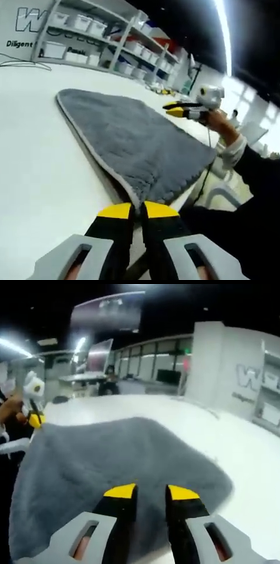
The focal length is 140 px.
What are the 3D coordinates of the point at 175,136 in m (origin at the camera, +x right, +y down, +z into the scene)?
(0.087, -0.008, 0.333)

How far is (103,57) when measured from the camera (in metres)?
2.76

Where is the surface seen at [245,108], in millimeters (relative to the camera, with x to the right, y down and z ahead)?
(4362, -1341, 4415)

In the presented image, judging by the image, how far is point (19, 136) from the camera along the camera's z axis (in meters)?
0.14

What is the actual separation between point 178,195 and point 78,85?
0.50m

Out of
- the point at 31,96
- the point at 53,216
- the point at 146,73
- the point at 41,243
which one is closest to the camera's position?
the point at 41,243

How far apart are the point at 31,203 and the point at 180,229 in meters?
0.12

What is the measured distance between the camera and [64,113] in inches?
9.51

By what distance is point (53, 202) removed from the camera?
0.324 feet

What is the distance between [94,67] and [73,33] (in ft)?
3.03

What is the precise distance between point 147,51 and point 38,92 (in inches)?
133.67

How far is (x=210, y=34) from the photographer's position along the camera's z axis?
2707mm

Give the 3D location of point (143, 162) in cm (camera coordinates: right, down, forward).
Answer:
(0.4, 2.9, 18.3)

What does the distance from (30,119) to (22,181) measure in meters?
0.13

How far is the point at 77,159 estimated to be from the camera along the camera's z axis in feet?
0.53

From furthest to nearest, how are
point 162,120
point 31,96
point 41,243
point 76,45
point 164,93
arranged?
point 76,45 > point 164,93 > point 162,120 > point 31,96 > point 41,243

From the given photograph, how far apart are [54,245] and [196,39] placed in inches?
205.62

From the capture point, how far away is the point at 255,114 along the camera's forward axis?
4.21 meters

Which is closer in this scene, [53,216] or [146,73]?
[53,216]

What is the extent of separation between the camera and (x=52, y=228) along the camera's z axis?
0.08 metres

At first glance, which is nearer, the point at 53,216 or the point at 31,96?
the point at 53,216

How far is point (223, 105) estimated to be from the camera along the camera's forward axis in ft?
16.16
